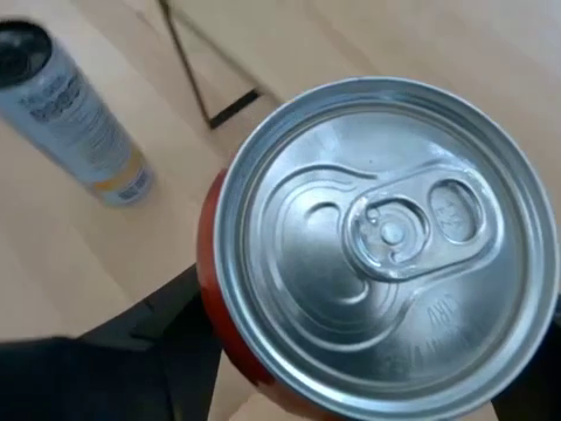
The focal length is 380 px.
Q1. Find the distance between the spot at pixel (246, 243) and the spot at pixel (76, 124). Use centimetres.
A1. I get 24.5 cm.

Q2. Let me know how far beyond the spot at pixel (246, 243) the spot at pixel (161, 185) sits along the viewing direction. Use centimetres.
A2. 30.7 cm behind.

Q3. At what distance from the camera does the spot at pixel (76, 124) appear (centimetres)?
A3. Roughly 25.9 cm.

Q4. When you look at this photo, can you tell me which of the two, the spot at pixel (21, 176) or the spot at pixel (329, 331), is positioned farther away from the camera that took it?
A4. The more distant is the spot at pixel (21, 176).

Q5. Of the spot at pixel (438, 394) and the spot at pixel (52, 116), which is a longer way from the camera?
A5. My answer is the spot at pixel (52, 116).

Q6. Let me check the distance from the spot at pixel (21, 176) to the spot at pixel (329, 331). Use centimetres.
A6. That's roughly 41.2 cm.

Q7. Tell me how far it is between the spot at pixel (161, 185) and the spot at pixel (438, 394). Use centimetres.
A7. Looks like 34.5 cm.

